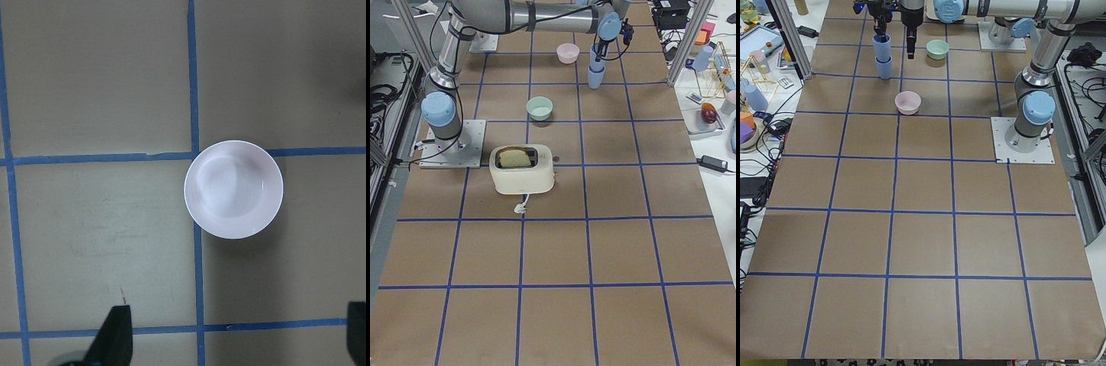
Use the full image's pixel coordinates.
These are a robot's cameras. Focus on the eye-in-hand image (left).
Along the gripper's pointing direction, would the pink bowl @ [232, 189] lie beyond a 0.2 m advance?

yes

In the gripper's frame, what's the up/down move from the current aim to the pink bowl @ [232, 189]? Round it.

0.02 m up

